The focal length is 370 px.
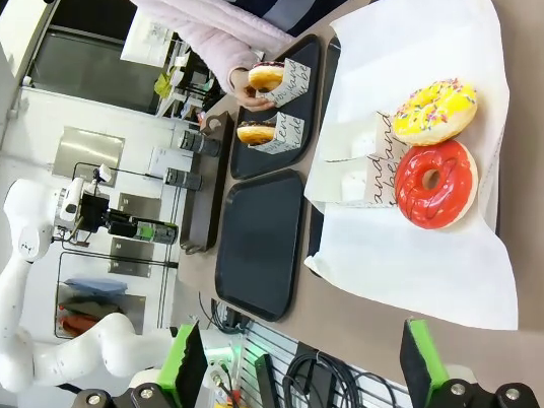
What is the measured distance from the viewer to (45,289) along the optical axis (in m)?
3.44

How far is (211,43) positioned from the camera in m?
0.81

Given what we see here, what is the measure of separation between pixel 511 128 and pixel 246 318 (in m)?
0.89

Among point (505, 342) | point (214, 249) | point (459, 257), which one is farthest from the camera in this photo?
point (214, 249)

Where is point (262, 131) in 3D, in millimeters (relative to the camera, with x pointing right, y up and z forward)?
(-17, 126, 630)

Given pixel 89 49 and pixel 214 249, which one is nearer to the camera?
pixel 214 249

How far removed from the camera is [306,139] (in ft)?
2.04

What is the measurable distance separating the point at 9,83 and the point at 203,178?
323.6 cm

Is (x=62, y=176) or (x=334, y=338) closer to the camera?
(x=334, y=338)

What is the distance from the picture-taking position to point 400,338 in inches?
14.69

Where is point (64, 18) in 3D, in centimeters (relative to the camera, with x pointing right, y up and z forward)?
(-252.4, 225.7, 356.1)

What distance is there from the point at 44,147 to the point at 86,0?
1905 millimetres

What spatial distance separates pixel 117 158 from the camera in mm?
3856

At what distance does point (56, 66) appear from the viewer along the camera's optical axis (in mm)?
3571

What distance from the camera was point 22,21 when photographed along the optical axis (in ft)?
9.91

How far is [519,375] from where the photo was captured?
242mm

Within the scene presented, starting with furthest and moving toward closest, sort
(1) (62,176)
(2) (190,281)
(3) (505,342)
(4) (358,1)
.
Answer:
(1) (62,176), (2) (190,281), (4) (358,1), (3) (505,342)

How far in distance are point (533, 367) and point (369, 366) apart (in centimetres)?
20.6

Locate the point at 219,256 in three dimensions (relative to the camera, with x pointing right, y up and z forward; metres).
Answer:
(-0.126, -0.124, 0.870)

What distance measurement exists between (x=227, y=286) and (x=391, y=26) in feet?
2.02

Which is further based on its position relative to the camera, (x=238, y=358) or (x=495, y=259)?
(x=238, y=358)

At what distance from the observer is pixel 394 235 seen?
40.3 cm

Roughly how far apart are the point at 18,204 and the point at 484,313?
835 mm
